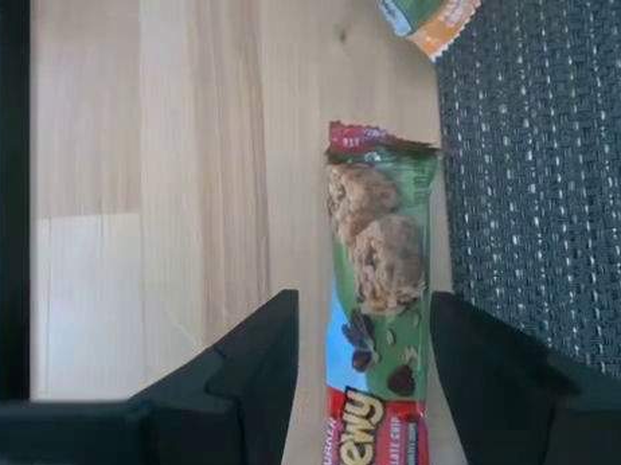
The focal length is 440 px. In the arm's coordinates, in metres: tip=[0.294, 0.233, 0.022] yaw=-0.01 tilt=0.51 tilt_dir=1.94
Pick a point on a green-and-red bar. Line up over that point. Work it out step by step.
Green-and-red bar: pixel (375, 309)
Going straight down, the gripper lands at: (379, 312)
Gap right in the picture: about -0.001 m
Gap up in the picture: about 0.001 m
Picture right, in the arm's axes = (cos(yaw), sin(yaw)) = (cos(-0.01), sin(-0.01)) = (1.000, -0.010)
Picture up, in the arm's axes = (-sin(yaw), cos(yaw)) = (0.010, 1.000)
Move = gap right * picture right + gap up * picture up = -0.001 * (1.000, -0.010) + 0.001 * (0.010, 1.000) = (-0.001, 0.001) m
Goal = tip + move = (0.294, 0.233) + (-0.001, 0.001) = (0.293, 0.234) m
Length of the move = sqrt((-0.001)^2 + 0.001^2) = 0.001 m
Lined up to begin with (within 0.02 m)? 0.001 < 0.02, so yes
